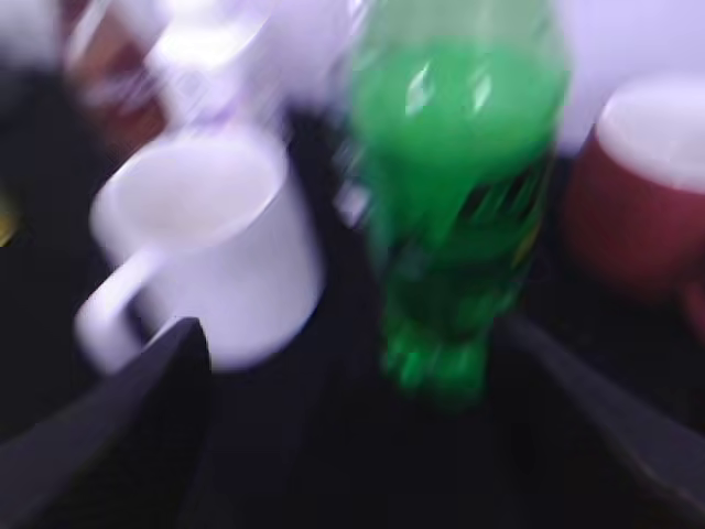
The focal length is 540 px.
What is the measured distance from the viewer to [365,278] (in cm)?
33.2

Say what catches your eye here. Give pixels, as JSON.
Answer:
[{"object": "red mug", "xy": [644, 182]}]

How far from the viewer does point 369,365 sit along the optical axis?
294mm

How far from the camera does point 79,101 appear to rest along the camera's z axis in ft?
1.677

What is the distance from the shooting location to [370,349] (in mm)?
300

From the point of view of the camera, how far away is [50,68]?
0.561m

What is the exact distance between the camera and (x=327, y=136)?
430mm

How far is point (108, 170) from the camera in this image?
1.431ft
